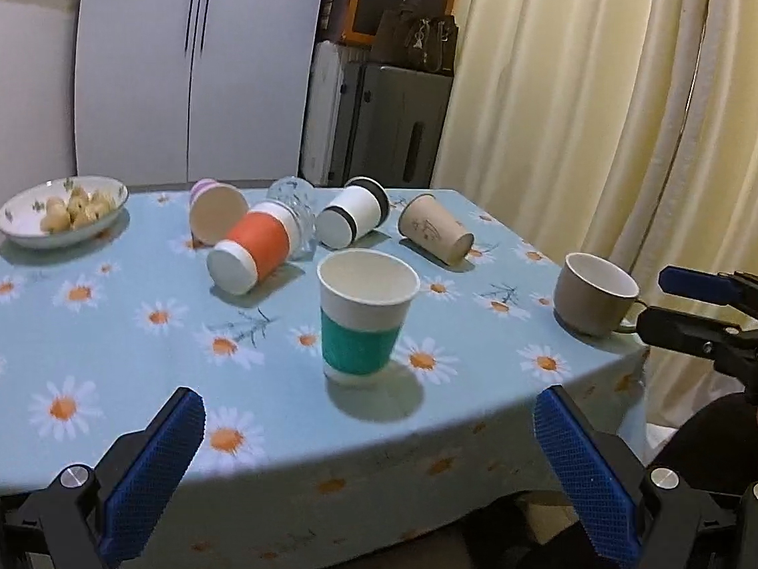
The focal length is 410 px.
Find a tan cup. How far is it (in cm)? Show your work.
Pixel: (427, 224)
Edge pixels: (407, 204), (462, 259)
Size in pixels = √((462 - 407)² + (259 - 204)²) = 78 px
True size ≈ 10.1 cm
Distance from the camera = focal length × true size / size in pixels = 410 × 10.1 / 78 = 53.1 cm
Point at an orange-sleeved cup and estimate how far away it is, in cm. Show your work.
Pixel: (267, 236)
Edge pixels: (234, 226), (274, 269)
Size in pixels = √((274 - 234)² + (269 - 226)²) = 59 px
True size ≈ 6.0 cm
Distance from the camera = focal length × true size / size in pixels = 410 × 6.0 / 59 = 41.7 cm
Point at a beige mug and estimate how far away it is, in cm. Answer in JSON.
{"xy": [594, 298], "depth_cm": 40.4}
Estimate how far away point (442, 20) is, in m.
1.25
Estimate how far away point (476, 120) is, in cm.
134.6
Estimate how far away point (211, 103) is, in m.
1.49
